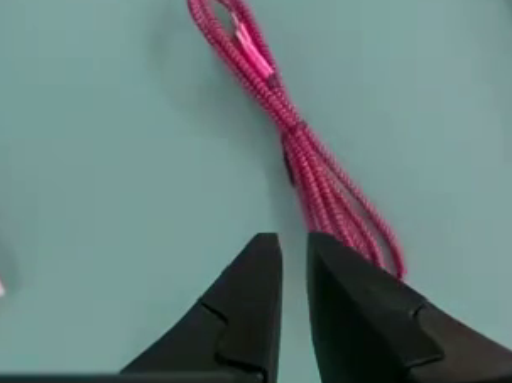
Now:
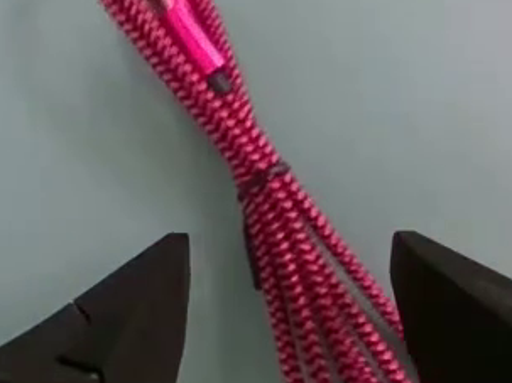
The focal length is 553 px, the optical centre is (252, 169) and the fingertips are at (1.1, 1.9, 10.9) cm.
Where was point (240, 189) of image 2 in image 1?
[282, 136]
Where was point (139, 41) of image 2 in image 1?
[228, 61]
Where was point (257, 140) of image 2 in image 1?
[291, 111]
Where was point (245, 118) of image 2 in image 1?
[285, 100]
